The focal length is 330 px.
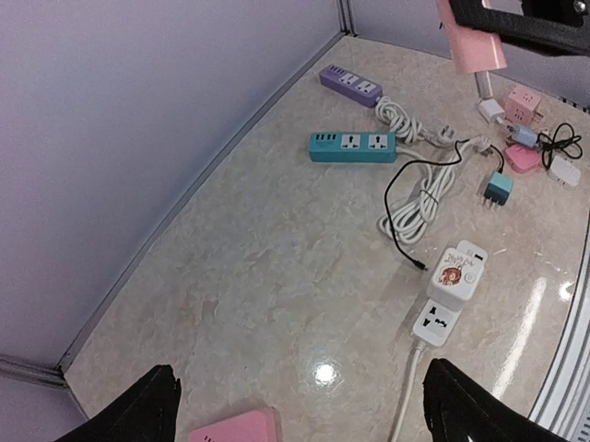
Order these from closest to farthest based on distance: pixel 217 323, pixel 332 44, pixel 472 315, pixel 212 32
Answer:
pixel 472 315
pixel 217 323
pixel 212 32
pixel 332 44

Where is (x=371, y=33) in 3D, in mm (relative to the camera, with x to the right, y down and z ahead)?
(230, -570, 858)

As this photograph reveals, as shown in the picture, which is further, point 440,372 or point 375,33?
point 375,33

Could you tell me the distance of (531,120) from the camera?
519 millimetres

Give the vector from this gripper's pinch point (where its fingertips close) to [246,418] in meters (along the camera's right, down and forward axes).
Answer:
(-0.066, 0.206, 0.273)

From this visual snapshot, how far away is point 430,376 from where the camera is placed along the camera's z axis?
0.091m

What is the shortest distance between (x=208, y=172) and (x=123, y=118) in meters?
0.237

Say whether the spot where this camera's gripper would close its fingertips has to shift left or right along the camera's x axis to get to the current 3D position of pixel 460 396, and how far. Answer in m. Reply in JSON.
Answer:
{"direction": "right", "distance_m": 0.042}

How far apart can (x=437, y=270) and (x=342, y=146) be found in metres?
0.299

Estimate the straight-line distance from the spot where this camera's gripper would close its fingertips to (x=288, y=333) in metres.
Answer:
0.386

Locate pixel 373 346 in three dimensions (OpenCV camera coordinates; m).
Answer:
(0.108, 0.175, 0.424)

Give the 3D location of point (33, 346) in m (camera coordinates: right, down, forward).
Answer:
(-0.523, 0.250, 0.466)

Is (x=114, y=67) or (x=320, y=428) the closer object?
(x=320, y=428)

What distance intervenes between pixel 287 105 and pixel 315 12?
299 mm

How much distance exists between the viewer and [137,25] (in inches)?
16.47

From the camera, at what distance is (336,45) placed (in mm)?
804

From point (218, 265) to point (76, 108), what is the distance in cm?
35.6

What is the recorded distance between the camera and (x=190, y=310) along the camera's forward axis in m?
0.517

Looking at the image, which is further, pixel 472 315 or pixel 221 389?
pixel 221 389

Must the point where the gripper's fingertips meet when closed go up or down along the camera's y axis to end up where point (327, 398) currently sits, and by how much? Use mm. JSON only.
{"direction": "down", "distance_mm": 193}

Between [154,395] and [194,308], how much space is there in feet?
1.537

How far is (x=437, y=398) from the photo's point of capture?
8.3 centimetres

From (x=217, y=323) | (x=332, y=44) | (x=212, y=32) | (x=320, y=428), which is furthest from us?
(x=332, y=44)

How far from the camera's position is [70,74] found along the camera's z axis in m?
0.370

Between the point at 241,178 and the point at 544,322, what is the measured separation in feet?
1.948

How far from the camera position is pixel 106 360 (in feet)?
1.644

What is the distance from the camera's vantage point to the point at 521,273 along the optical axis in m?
0.414
